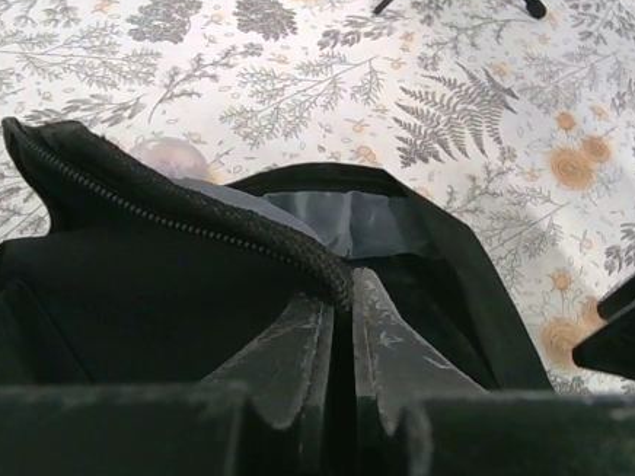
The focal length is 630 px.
### the camera and the spot at [120, 141] less than 0.2 m apart? (yes/no)
no

### Measure the straight-line distance from the spot at [619, 96] to the spot at [310, 24]. Answer in m.
0.32

### Give an estimate of the distance between the spot at [120, 141] and the spot at [383, 306]. Answer in m.
0.42

### Judging from the image, how far is the spot at [634, 369] from the spot at [492, 92] in m?
0.32

### Does the spot at [492, 92] or the spot at [383, 306] sit farther from the camera?
spot at [492, 92]

